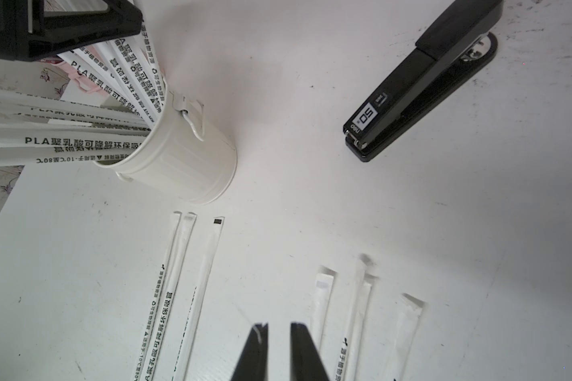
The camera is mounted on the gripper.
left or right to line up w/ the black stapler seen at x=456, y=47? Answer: Right.
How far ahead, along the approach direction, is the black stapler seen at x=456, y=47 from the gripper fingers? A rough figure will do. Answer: 17 cm.
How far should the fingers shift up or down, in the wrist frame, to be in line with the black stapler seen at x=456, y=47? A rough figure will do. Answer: 8 cm up.
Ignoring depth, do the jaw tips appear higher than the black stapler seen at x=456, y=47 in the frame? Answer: No.
